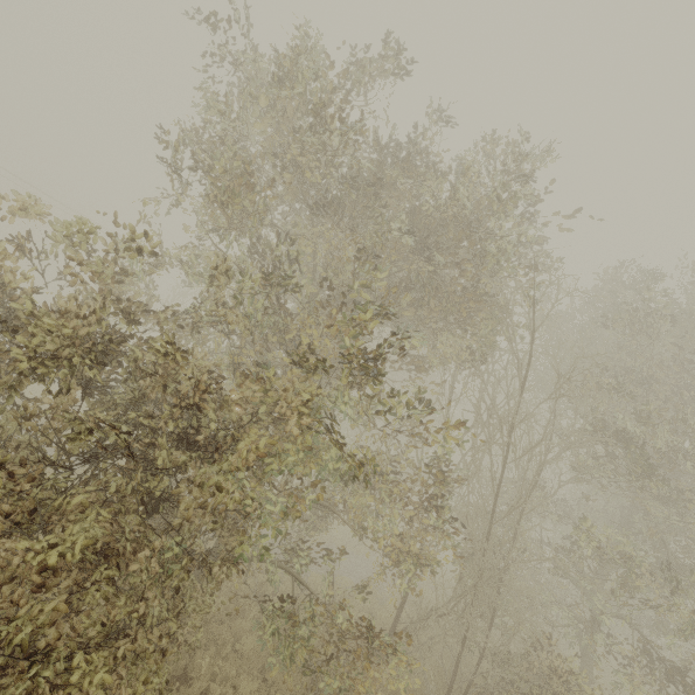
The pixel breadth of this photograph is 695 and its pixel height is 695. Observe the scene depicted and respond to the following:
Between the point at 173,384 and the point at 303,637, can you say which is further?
the point at 303,637

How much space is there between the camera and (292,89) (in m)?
6.12

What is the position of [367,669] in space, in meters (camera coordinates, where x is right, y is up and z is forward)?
(0.34, -5.45, 6.19)

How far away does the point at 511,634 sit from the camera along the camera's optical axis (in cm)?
894

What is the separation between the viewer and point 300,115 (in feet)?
24.3

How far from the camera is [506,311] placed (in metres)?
7.55

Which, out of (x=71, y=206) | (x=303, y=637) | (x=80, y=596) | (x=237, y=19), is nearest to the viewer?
(x=80, y=596)

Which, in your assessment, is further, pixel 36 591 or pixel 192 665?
pixel 192 665

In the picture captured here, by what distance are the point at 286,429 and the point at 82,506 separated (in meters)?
2.24

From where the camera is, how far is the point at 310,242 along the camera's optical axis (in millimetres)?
6937

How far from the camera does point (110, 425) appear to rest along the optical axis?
3068 mm

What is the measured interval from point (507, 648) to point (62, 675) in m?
9.74

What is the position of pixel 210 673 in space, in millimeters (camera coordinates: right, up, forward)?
(-2482, -5924, 6635)

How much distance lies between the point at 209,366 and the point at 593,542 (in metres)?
9.67

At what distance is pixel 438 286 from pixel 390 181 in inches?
93.3

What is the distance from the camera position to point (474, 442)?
8.04 m

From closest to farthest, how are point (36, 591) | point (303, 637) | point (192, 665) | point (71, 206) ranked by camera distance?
point (36, 591) < point (303, 637) < point (192, 665) < point (71, 206)

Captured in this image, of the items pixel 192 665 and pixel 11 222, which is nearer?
pixel 11 222

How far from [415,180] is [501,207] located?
5.42 ft

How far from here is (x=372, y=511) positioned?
9273 mm

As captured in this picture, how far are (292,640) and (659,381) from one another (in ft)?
36.7

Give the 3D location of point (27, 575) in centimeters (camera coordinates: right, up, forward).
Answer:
(-318, -227, 365)

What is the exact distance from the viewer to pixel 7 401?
322 centimetres
